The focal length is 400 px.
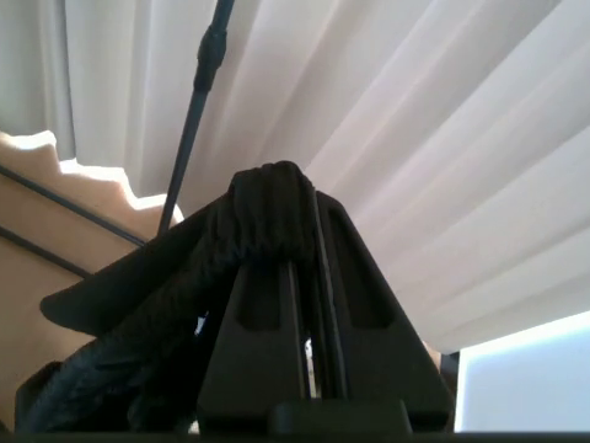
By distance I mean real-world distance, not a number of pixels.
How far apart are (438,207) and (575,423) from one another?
1.904ft

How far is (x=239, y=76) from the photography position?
801 mm

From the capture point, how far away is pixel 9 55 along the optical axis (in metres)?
0.969

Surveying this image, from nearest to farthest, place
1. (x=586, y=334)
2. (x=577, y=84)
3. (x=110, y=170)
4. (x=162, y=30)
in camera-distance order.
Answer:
(x=577, y=84), (x=162, y=30), (x=586, y=334), (x=110, y=170)

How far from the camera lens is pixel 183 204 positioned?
4.006 feet

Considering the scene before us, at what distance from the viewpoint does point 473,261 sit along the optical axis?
3.393 feet

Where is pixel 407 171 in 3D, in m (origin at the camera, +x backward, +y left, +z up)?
(-0.869, -0.239, 0.106)

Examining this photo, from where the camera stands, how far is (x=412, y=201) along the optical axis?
3.084 ft

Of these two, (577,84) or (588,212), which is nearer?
(577,84)

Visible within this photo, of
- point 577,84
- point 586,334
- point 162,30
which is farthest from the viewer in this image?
point 586,334

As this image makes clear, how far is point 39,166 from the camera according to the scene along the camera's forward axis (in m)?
1.206

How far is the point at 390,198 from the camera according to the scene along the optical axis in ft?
3.103

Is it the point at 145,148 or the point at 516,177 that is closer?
the point at 516,177

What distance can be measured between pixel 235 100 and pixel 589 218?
75.9 centimetres

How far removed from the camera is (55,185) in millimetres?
1197

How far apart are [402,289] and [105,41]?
102.8 centimetres

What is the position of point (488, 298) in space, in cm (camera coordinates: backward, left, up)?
(-113.2, -53.2, -21.1)

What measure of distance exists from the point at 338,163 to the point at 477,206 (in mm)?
315

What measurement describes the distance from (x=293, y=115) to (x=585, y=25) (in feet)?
1.700

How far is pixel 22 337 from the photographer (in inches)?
38.01

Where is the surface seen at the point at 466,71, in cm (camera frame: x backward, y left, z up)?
(-68.5, -28.6, 25.0)

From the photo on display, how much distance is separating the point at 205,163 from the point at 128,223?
0.382 meters

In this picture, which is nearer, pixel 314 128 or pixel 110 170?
pixel 314 128
